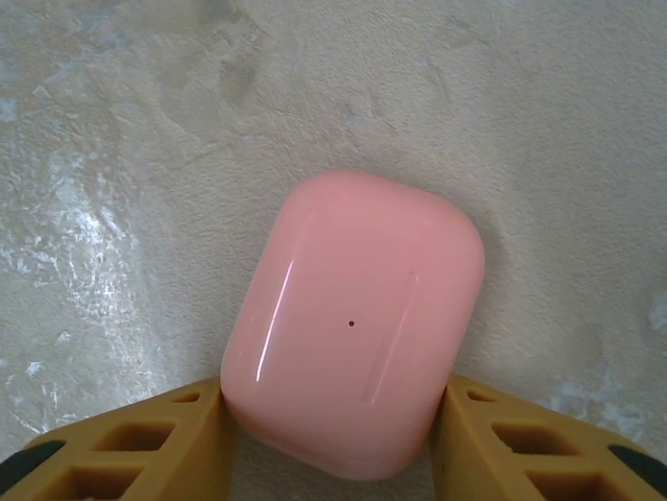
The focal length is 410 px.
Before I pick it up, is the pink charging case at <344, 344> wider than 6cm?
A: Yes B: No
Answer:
B: No
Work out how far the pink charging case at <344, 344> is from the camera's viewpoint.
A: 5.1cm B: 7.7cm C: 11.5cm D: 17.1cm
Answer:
B: 7.7cm
